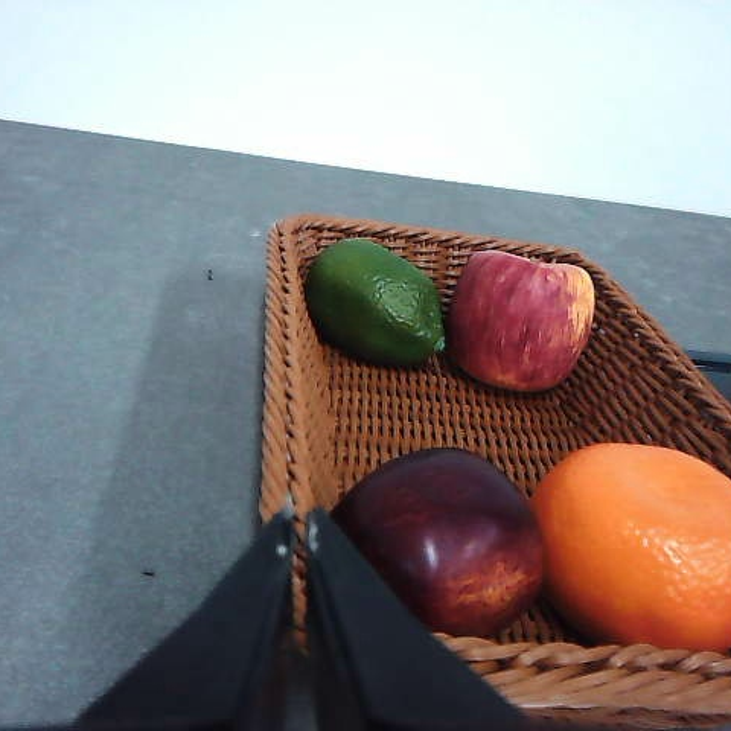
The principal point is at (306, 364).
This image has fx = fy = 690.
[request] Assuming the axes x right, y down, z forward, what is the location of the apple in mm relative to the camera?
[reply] (105, -22, 335)
